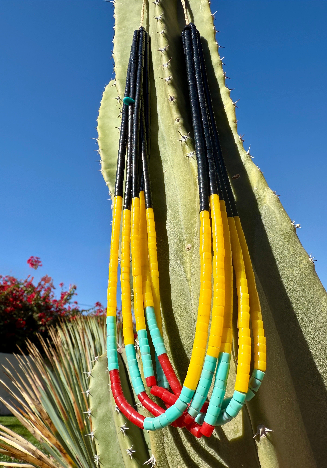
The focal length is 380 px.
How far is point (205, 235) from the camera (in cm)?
26.8
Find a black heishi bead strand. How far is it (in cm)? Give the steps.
Pixel: (196, 123)
Edge pixels: (186, 26), (207, 210)
Span in the image = sqrt((207 - 186)^2 + (210 - 26)^2) = 185 px
Physical span ≈ 14.9 cm
Distance = focal length * physical span / span in the image = 380 * 14.9 / 185 = 30.6 cm
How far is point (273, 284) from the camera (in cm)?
30.4
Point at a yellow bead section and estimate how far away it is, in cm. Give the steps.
Pixel: (202, 304)
Edge pixels: (195, 389), (207, 212)
Span in the image = sqrt((207 - 195)^2 + (389 - 212)^2) = 177 px
Physical span ≈ 12.0 cm
Distance = focal length * physical span / span in the image = 380 * 12.0 / 177 = 25.8 cm
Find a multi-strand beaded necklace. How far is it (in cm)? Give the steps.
Pixel: (211, 266)
Edge pixels: (142, 30), (198, 436)
Span in the image = sqrt((198 - 142)^2 + (436 - 30)^2) = 410 px
Physical span ≈ 30.9 cm
Distance = focal length * physical span / span in the image = 380 * 30.9 / 410 = 28.6 cm
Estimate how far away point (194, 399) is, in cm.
23.9
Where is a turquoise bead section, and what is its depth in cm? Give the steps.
Pixel: (134, 369)
Edge pixels: (128, 344), (139, 392)
Span in the image = sqrt((139 - 128)^2 + (392 - 344)^2) = 49 px
Physical span ≈ 3.7 cm
Distance = focal length * physical span / span in the image = 380 * 3.7 / 49 = 28.7 cm
